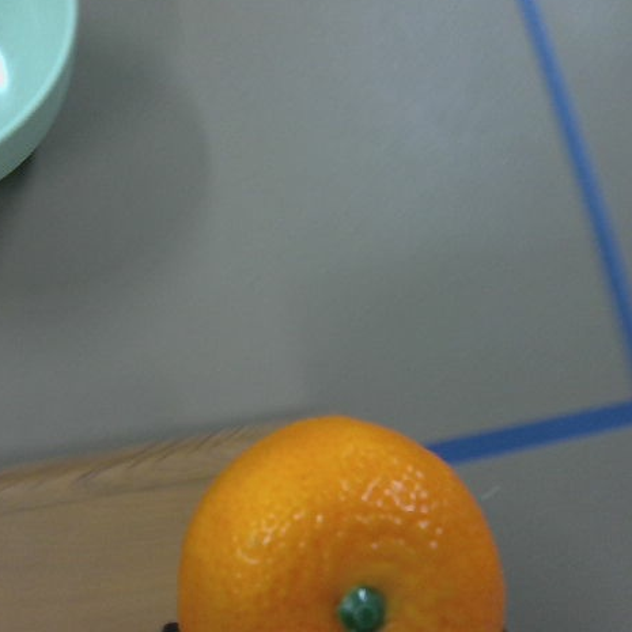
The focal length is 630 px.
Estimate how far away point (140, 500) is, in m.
0.22
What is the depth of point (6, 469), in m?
0.22
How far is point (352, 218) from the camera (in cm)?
26.8
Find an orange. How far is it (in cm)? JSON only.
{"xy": [335, 508], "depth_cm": 13.1}
